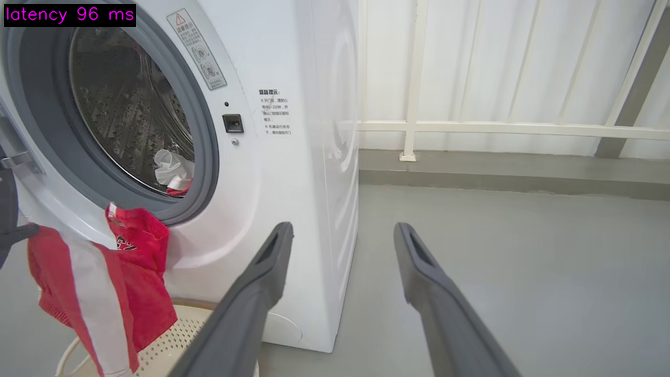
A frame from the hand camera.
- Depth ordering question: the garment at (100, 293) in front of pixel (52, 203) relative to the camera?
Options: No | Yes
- Yes
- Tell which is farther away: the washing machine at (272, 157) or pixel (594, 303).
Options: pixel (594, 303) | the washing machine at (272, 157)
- pixel (594, 303)
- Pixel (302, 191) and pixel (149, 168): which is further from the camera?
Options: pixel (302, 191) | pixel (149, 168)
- pixel (149, 168)
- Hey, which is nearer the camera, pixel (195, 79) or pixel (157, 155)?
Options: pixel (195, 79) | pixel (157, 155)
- pixel (195, 79)
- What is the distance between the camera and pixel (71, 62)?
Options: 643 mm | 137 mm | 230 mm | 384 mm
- 384 mm
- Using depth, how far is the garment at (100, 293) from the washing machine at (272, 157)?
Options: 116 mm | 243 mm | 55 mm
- 243 mm
